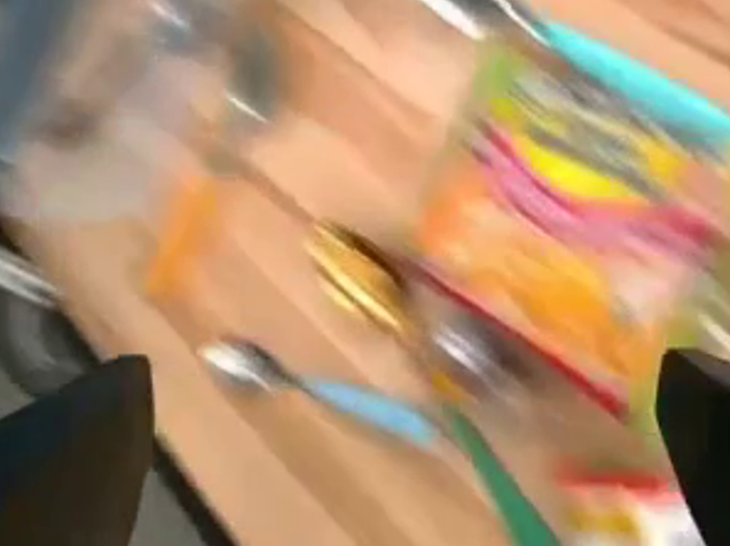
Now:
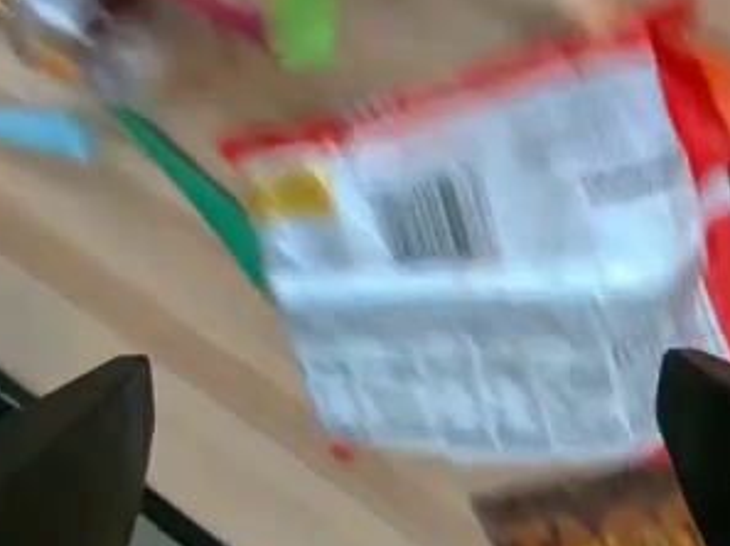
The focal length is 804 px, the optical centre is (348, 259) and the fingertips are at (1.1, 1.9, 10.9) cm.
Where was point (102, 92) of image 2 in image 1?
[464, 406]
